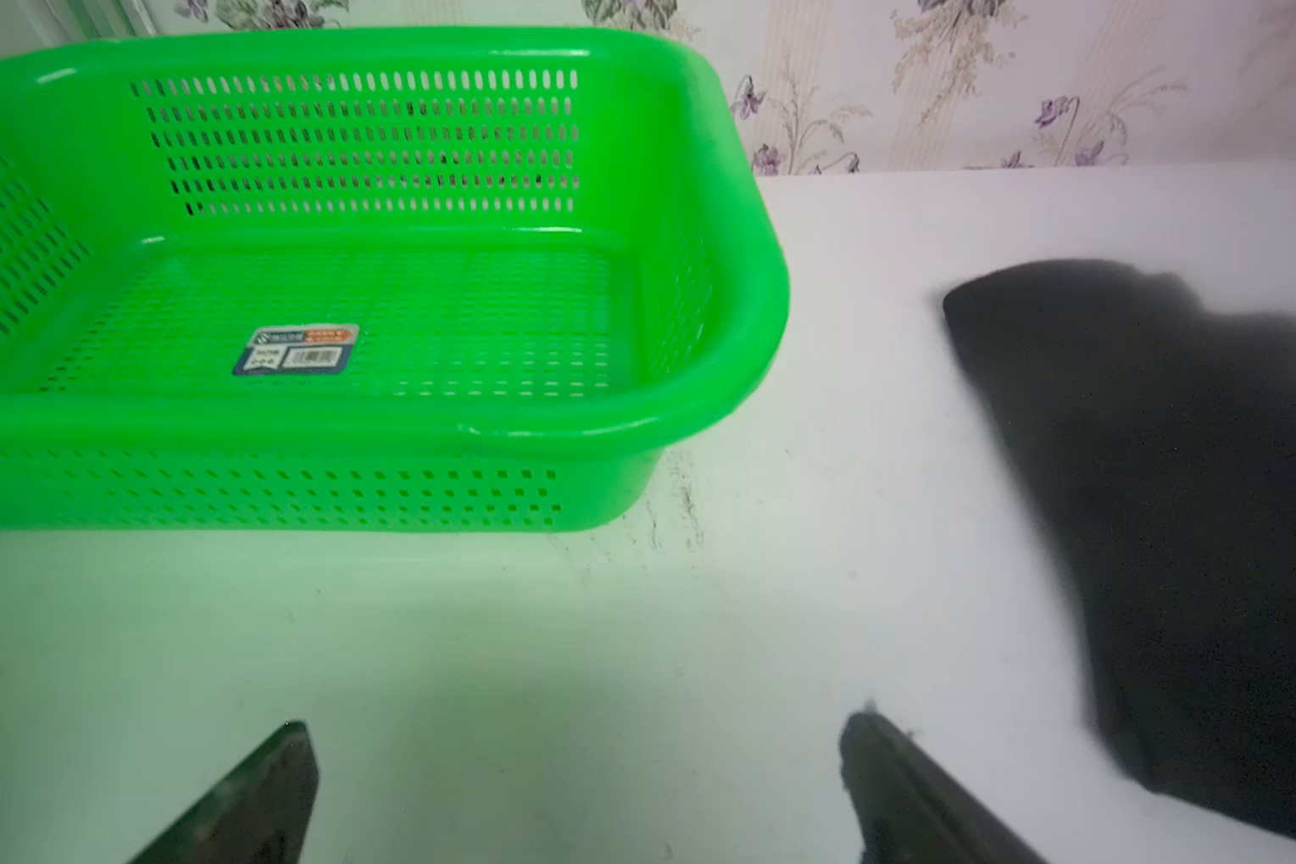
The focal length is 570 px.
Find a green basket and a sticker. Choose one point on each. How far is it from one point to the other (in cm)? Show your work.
Green basket: at (51, 234), depth ≈ 30.7 cm
Sticker: at (288, 348), depth ≈ 28.8 cm
Gap in the image plane ≈ 15.1 cm
Depth gap = 30.7 - 28.8 = 1.9 cm
Straight-line distance = √(gap in the image plane² + depth gap²) = √(15.1² + 1.9²) = 15.2 cm
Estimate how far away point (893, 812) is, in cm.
8.2
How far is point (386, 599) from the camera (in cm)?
20.3
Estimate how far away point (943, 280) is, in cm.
31.3
